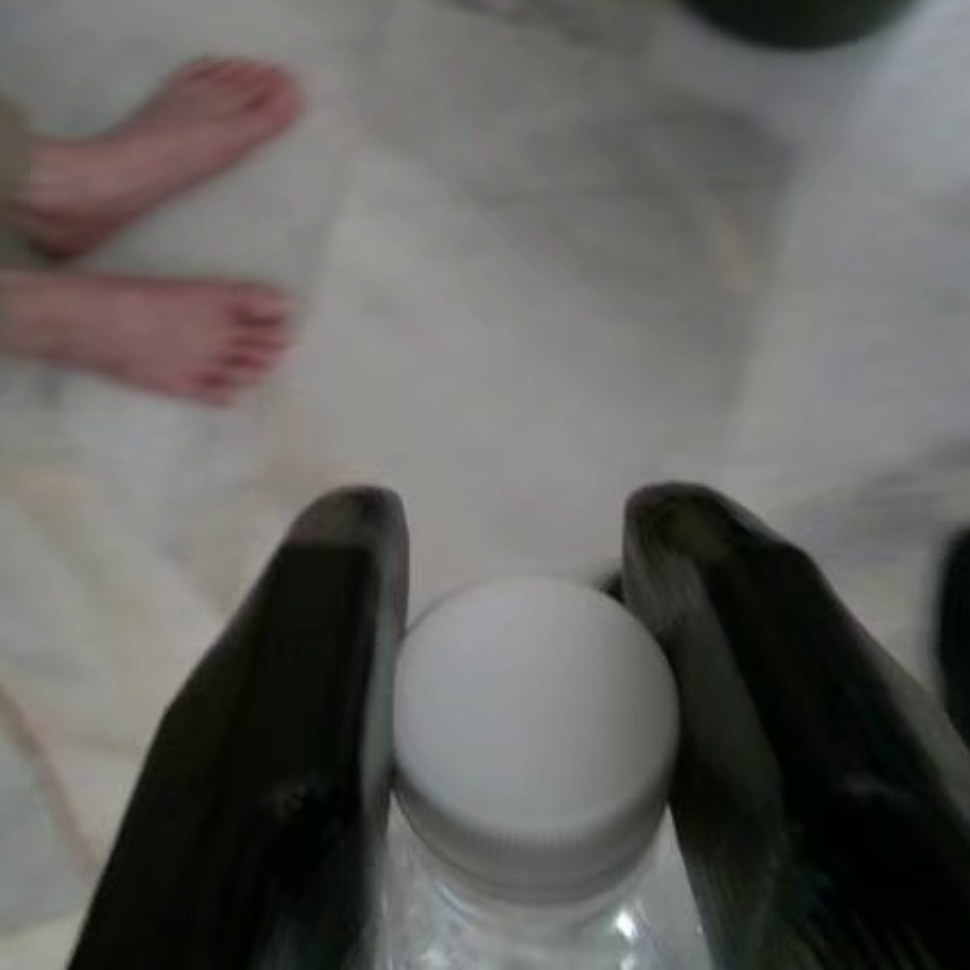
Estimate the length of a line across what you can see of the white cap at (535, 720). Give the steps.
Physical size ≈ 2.9 cm
Endpoints: (535, 578), (535, 899)
Apparent size = 899 - 578 = 321 px
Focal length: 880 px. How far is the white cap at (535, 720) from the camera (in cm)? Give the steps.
Distance = focal length * physical size / apparent size = 880 * 2.9 / 321 = 8.0 cm
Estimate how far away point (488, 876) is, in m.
0.075
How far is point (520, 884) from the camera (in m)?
0.076
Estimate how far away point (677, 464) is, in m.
0.639
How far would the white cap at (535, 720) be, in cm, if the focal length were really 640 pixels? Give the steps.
Distance = focal length * physical size / apparent size = 640 * 2.9 / 321 = 5.8 cm
